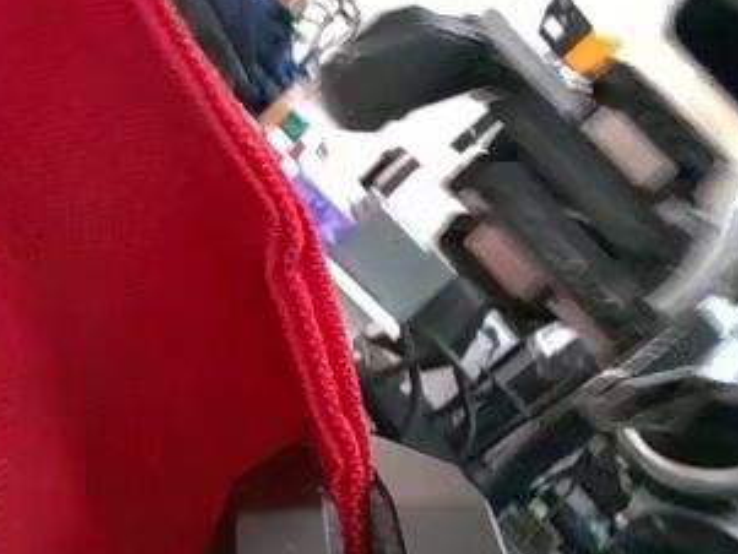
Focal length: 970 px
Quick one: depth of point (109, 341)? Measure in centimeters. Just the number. 10.6
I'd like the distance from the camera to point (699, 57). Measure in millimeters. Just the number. 230
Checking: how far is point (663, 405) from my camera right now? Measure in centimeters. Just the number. 19.3
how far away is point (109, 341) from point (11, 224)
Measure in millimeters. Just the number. 18
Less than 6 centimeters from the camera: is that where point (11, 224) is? no
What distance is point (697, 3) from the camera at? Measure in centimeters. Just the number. 22.8
